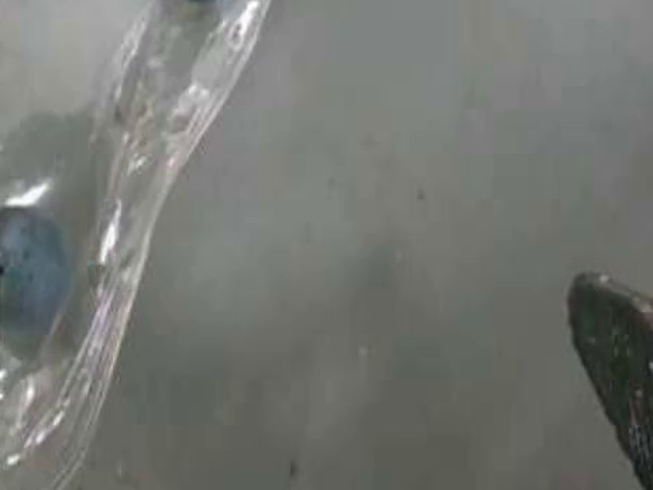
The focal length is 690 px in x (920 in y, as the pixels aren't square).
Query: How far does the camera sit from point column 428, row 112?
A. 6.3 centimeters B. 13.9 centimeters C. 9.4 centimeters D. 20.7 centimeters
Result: D. 20.7 centimeters
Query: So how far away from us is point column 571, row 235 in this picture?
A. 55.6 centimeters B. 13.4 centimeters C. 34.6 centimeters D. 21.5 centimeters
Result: D. 21.5 centimeters
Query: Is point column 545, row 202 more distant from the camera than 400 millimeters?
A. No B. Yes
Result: A. No
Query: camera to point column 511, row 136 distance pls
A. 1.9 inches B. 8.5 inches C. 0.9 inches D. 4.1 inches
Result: B. 8.5 inches
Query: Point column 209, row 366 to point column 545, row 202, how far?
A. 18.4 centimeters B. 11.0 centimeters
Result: B. 11.0 centimeters
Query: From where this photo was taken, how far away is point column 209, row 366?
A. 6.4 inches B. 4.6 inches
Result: A. 6.4 inches
